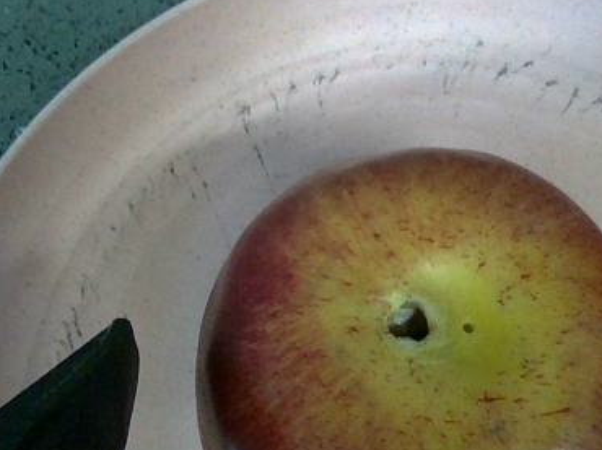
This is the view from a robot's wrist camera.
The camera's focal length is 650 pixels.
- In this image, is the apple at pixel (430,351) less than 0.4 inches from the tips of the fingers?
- No
